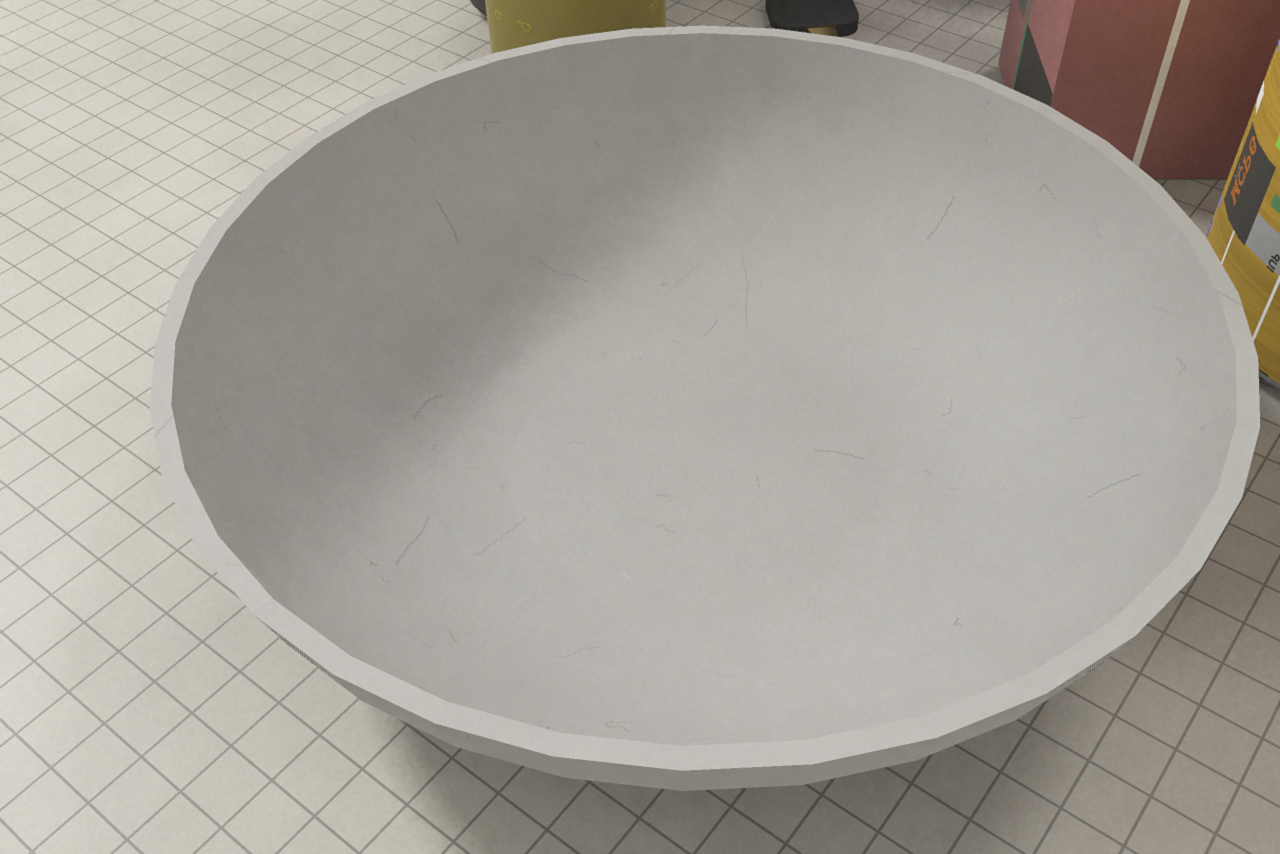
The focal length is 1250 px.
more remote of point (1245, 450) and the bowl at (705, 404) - the bowl at (705, 404)
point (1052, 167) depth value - 9 in
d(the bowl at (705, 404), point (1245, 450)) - 4 in
